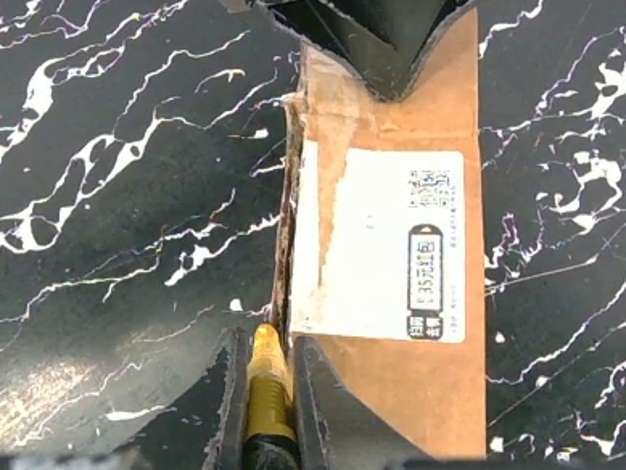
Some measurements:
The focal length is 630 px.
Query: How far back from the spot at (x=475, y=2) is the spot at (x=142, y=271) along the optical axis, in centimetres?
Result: The depth offset of the spot at (x=142, y=271) relative to the spot at (x=475, y=2) is 12.7 centimeters.
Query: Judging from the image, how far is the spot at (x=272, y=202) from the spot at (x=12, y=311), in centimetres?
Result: Measured point to point, the spot at (x=272, y=202) and the spot at (x=12, y=311) are 14.0 centimeters apart.
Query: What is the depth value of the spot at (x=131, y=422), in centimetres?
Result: From the viewpoint of this photo, the spot at (x=131, y=422) is 28.6 centimeters away.
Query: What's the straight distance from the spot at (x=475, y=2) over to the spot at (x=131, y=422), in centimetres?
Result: The distance of the spot at (x=475, y=2) from the spot at (x=131, y=422) is about 22.6 centimeters.
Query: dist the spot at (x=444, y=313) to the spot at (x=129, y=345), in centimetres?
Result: As the crow flies, the spot at (x=444, y=313) to the spot at (x=129, y=345) is 15.5 centimeters.
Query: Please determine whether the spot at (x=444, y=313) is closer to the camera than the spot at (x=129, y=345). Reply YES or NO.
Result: YES.
